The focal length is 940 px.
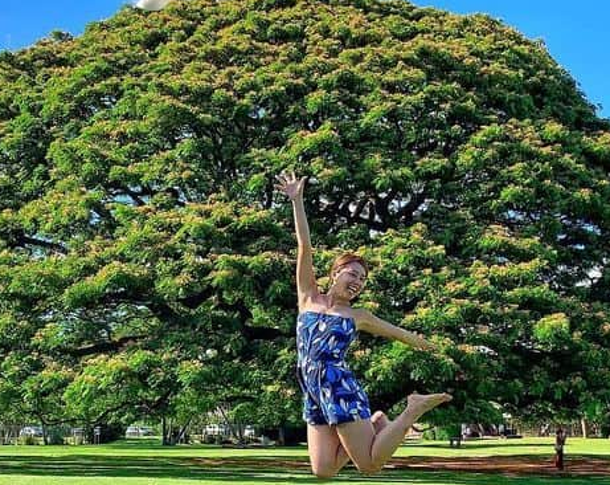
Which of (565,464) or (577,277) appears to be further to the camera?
(565,464)

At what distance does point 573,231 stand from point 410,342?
15.9 m

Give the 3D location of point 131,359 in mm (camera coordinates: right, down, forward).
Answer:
(-3560, 2411, 19272)

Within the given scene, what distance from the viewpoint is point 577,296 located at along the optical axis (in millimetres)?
20141

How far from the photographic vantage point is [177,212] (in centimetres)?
2097

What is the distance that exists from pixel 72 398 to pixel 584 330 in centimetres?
1042

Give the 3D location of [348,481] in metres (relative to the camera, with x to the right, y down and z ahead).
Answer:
(0.94, 5.13, 19.95)

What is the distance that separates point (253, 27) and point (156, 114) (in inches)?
190

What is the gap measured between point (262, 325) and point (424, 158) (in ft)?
17.2

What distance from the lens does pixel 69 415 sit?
20432mm

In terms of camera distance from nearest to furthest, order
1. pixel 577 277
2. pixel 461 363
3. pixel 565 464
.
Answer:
pixel 461 363, pixel 577 277, pixel 565 464

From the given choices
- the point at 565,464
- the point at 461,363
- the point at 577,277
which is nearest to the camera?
the point at 461,363

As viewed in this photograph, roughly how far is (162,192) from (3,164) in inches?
248

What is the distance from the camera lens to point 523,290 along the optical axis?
1827 cm

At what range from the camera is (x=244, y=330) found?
69.9 ft

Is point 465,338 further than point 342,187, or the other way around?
point 342,187

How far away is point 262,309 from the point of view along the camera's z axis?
19209 millimetres

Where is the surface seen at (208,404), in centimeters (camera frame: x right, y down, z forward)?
(-201, 337, 1942)

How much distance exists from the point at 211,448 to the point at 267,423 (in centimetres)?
2566

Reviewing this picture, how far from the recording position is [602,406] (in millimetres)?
18085

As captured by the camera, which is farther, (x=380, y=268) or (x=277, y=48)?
(x=277, y=48)

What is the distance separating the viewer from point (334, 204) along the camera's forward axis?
22444 mm

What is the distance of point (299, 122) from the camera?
22.6 m
